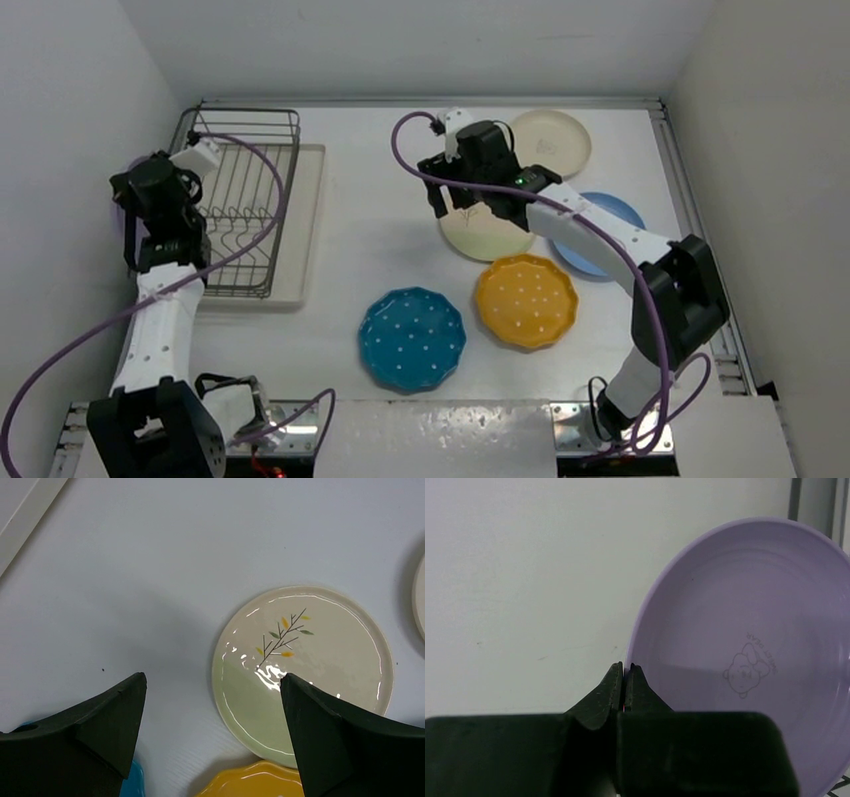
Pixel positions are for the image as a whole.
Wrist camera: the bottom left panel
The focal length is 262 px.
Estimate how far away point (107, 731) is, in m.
0.096
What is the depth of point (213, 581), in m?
0.318
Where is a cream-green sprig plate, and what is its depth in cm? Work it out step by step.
Position in the image: (312, 671)
Edges: (221, 716), (374, 623)
Size in pixels = √((374 - 221)² + (716 - 623)²) = 179 px
Actual size ≈ 21.2 cm
Depth = focal length × actual size / size in pixels = 262 × 21.2 / 179 = 31.0 cm
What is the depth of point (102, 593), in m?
0.318
